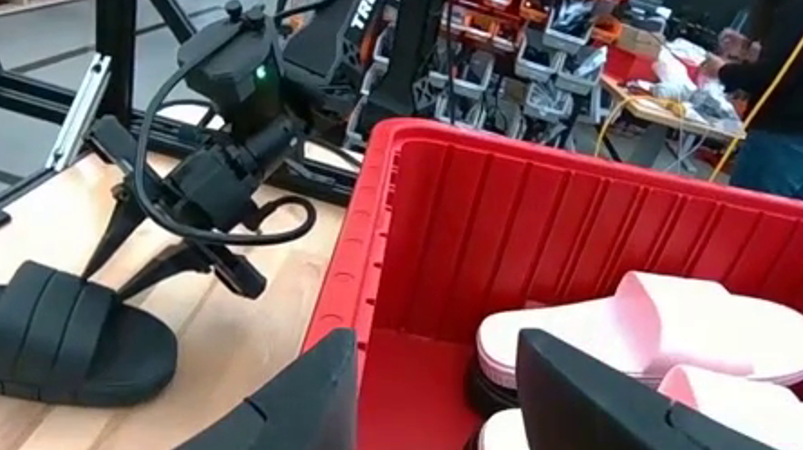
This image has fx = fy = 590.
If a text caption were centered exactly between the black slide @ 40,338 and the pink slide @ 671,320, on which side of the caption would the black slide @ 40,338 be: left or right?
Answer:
left
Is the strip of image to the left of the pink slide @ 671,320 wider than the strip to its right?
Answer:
yes
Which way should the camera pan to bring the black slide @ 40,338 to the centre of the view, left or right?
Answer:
left
